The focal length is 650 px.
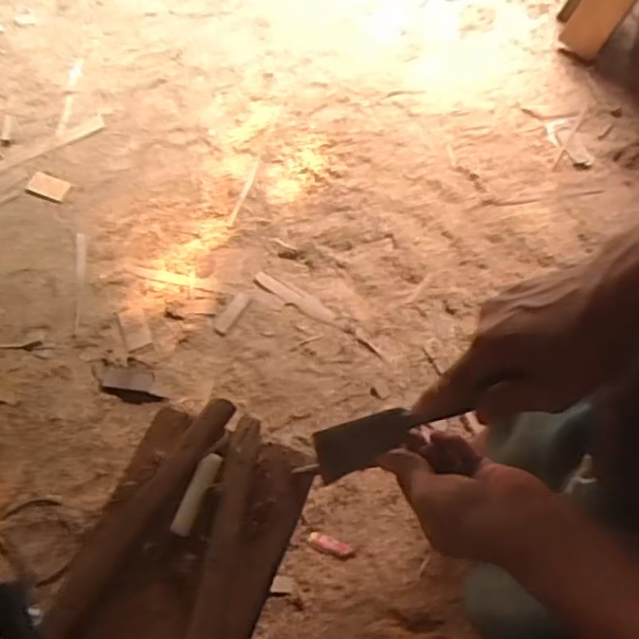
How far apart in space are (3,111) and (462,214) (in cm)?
112.5

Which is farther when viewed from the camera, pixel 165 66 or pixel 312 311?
pixel 165 66

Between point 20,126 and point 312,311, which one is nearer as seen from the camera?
point 312,311

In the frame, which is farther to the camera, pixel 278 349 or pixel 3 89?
pixel 3 89

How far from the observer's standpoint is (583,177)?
148.4cm

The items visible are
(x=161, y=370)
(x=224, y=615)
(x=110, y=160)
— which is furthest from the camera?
(x=110, y=160)

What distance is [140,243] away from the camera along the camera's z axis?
4.779 ft

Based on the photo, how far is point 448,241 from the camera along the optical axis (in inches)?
56.79

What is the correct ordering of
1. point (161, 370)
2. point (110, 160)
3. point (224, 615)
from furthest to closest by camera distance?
point (110, 160) → point (161, 370) → point (224, 615)

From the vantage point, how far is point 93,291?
138.8 cm

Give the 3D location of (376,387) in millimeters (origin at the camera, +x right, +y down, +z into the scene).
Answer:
(113, 136, 1292)

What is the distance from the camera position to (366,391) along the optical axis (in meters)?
1.29

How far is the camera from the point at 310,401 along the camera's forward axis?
50.41 inches

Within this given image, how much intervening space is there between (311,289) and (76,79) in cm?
80.8

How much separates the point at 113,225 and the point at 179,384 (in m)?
0.42

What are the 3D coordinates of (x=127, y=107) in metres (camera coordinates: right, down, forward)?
(-0.472, -0.521, 1.592)

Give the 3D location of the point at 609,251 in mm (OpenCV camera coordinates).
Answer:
(172, -40, 385)

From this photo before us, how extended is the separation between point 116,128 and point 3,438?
30.42 inches

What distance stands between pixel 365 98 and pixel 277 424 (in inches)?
33.69

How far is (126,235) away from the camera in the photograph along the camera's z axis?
146.0 centimetres

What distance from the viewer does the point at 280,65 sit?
165.7 centimetres

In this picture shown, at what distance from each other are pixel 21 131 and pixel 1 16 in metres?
0.38

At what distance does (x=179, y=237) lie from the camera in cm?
146.4
